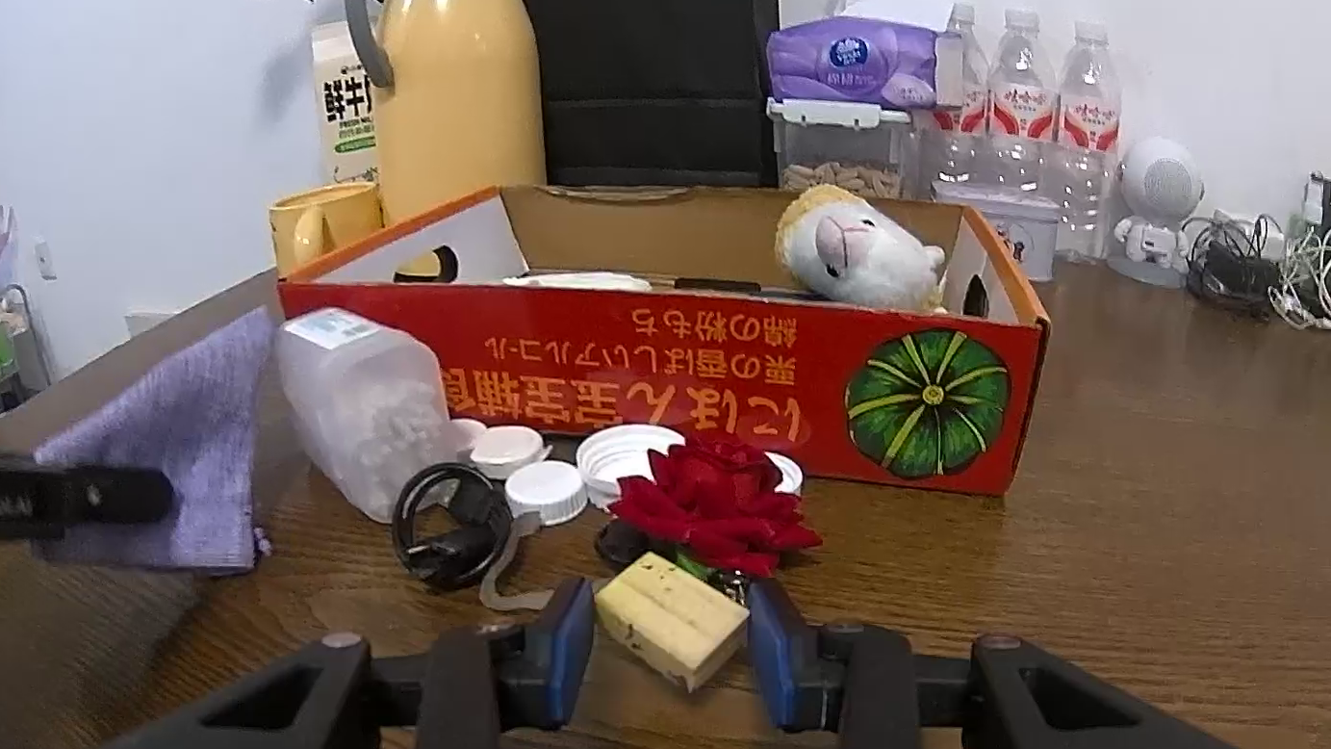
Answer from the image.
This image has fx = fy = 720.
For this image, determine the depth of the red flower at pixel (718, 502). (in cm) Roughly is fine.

20 centimetres

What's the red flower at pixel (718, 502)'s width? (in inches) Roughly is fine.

2 inches

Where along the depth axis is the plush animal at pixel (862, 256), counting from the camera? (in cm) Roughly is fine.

30 centimetres

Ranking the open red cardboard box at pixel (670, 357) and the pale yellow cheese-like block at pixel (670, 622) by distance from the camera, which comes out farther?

The open red cardboard box

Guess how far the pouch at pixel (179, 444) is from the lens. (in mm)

208 millimetres

